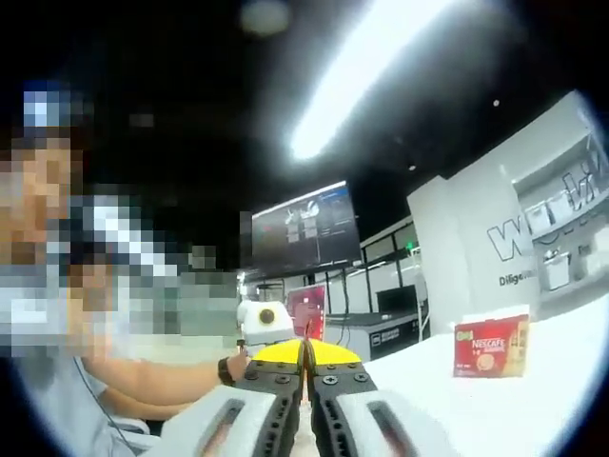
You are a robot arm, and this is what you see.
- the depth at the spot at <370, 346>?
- about 6.7 feet
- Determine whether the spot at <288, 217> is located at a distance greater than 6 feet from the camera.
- no
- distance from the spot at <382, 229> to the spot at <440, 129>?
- about 8.8 feet
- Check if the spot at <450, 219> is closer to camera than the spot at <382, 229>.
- yes
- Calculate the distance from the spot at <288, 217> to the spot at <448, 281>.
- about 7.9 feet
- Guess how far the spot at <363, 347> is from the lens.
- about 6.9 feet
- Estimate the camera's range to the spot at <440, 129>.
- about 5.3 feet
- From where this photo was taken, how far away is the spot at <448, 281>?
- about 7.1 feet
